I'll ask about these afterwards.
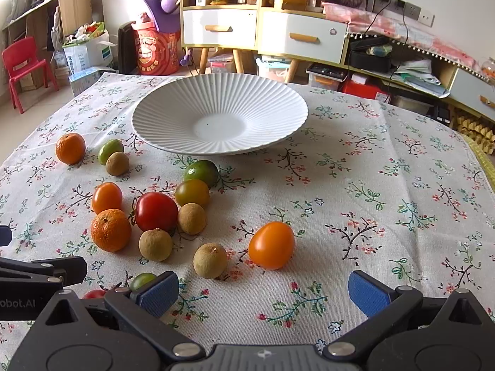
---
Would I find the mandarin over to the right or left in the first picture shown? Left
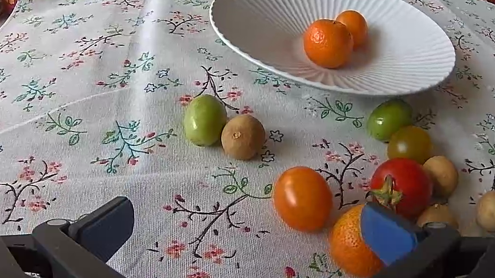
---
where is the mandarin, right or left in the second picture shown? Right
